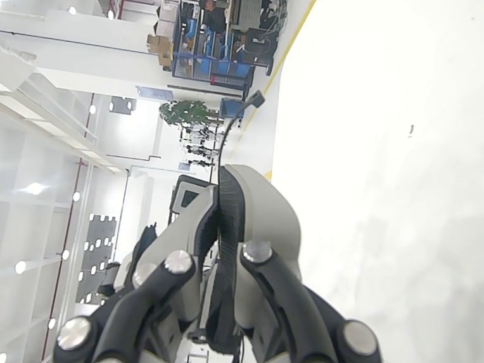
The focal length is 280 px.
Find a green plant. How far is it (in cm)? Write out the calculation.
Pixel: (177, 113)
Edge pixels: (159, 113), (209, 113)
Span in the image = 209 − 159 = 50 px
Real span ≈ 107.1 cm
Distance = focal length × real span / span in the image = 280 × 107.1 / 50 = 599.8 cm
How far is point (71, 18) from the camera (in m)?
4.824
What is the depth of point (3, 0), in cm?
487.0
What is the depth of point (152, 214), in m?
7.466
